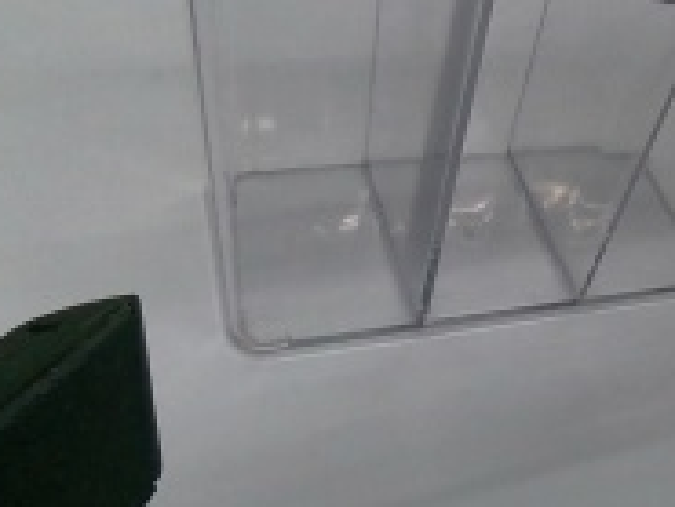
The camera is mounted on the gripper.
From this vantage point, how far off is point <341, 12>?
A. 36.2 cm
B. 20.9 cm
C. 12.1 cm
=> C
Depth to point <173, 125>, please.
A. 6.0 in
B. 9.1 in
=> B
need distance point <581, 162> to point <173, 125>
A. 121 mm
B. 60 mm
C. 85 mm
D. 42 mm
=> A
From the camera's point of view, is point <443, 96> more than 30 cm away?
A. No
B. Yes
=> A
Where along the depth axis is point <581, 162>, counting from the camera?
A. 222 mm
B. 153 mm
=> B
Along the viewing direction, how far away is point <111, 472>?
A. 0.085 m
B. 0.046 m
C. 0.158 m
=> A
